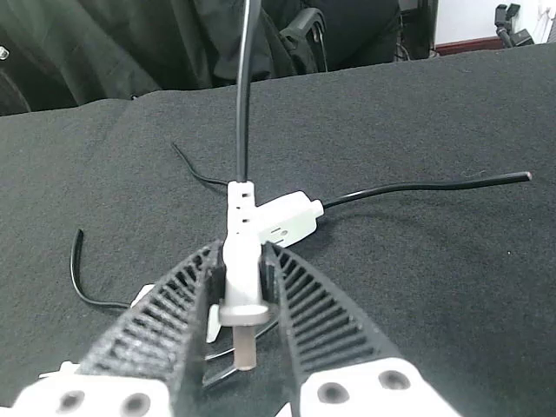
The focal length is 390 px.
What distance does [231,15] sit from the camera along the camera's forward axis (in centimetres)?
50.2

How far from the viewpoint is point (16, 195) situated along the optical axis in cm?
39.5

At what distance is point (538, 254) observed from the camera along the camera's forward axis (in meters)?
0.216

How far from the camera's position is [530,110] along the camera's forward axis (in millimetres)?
291

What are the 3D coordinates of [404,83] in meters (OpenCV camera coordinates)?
(0.118, -0.106, 0.355)

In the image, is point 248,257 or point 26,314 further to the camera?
point 26,314

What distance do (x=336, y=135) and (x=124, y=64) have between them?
342 millimetres

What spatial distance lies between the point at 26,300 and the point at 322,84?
31.3 centimetres

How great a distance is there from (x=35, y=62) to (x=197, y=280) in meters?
0.592

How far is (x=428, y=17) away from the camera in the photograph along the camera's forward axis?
135.9 cm

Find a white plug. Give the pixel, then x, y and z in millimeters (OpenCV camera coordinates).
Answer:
(242,281), at (-9, 25, 124)

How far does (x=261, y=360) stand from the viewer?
216 millimetres

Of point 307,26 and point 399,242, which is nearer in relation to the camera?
point 399,242

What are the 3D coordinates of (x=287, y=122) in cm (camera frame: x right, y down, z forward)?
(1.4, -7.3, 36.1)

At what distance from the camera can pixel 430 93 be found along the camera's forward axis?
33.5cm

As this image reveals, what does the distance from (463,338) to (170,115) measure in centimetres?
34.8

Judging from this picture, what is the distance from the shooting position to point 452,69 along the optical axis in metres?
0.350

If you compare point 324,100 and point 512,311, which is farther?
point 324,100
